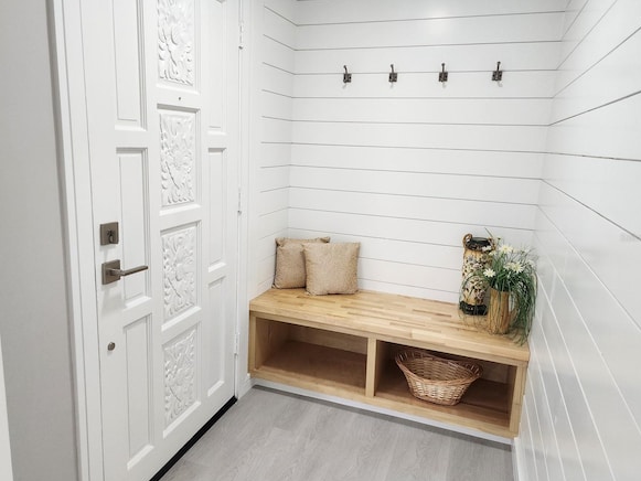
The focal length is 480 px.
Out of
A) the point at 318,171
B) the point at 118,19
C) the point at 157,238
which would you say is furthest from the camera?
the point at 318,171

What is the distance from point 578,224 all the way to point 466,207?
4.16 feet

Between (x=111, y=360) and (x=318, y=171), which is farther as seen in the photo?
(x=318, y=171)

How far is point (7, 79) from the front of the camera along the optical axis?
1.19 metres

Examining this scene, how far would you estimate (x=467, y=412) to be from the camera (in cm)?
249

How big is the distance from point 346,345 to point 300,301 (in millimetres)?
587

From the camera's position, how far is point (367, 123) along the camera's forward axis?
2.81m

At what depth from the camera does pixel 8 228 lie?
124 cm

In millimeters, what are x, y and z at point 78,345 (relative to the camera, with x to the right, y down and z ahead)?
(-772, 336, 1513)

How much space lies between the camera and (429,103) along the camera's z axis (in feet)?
8.79

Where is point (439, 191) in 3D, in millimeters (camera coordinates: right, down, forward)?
(675, -279, 2734)

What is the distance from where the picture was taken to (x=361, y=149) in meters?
2.84

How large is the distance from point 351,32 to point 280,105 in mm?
579

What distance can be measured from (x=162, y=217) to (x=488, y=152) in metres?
1.75

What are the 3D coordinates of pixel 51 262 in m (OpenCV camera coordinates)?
(-0.79, 0.06, 1.39)

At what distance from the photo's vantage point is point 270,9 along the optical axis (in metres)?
2.51

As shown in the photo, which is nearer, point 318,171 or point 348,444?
point 348,444

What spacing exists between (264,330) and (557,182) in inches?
67.6

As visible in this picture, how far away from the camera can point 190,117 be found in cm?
195

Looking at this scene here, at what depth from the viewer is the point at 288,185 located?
119 inches

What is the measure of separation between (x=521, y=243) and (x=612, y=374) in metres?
1.76

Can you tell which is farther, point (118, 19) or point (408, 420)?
point (408, 420)

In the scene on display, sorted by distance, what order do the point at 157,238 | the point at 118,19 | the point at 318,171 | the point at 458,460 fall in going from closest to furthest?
the point at 118,19
the point at 157,238
the point at 458,460
the point at 318,171
